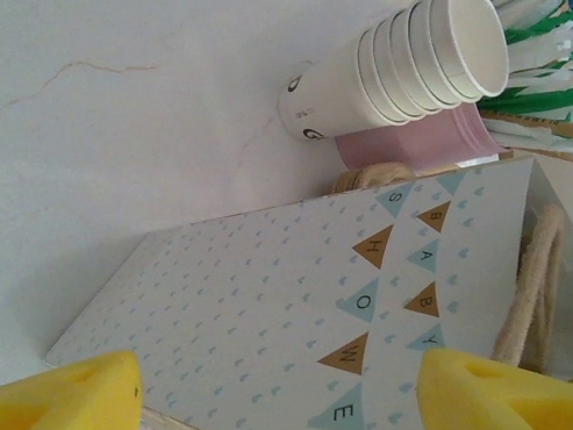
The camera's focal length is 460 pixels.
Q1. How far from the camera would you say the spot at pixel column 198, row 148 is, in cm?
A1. 37.8

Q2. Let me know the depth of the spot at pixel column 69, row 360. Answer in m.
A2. 0.256

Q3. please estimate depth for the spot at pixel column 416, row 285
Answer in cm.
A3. 14.2

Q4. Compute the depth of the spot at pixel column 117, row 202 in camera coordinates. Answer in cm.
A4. 32.5

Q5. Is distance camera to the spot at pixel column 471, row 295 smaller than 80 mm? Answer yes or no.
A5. no

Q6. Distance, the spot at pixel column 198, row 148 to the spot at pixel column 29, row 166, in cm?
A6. 13.2

